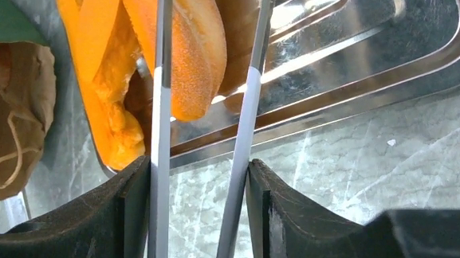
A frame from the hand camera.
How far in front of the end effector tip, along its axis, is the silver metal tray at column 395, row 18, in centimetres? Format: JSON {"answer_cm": 8.2}
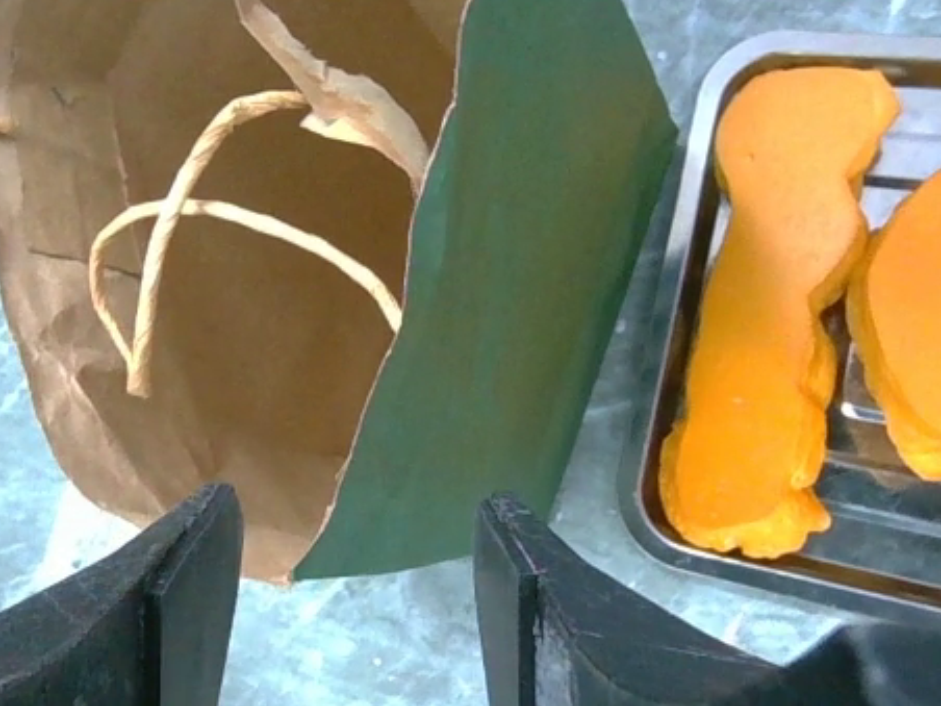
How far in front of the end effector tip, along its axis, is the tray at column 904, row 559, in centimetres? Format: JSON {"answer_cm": 11.7}
